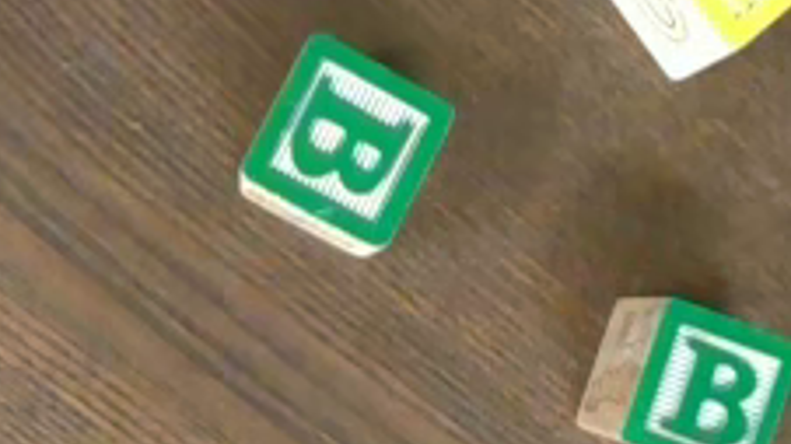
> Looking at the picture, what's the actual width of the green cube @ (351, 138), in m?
0.030
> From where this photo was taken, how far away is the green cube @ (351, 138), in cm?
20.7
